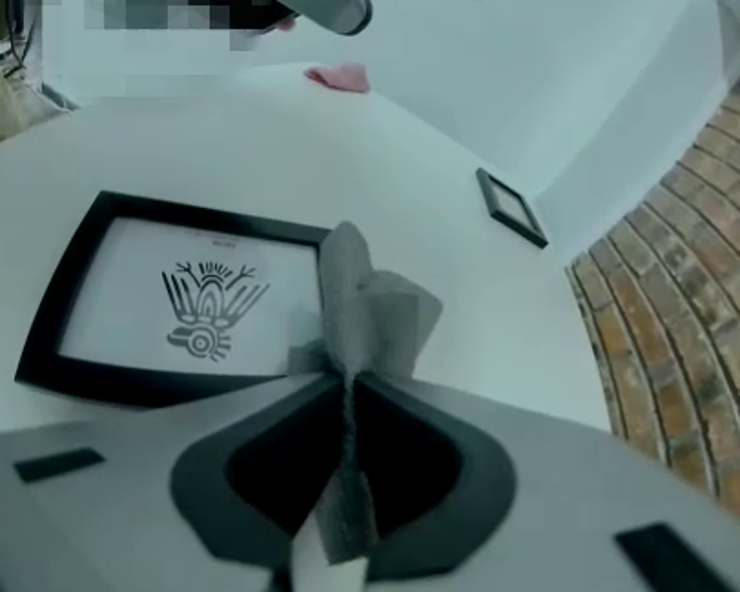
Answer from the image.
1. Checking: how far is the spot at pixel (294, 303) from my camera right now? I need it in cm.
Around 15.1 centimetres.
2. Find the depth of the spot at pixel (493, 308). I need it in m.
Roughly 0.246 metres from the viewpoint.
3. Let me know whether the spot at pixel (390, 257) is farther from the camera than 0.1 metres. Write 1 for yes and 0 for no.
1
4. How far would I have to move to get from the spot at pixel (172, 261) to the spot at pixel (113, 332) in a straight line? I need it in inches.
1.8 inches
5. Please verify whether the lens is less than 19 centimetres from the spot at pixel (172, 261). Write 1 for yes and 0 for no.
1
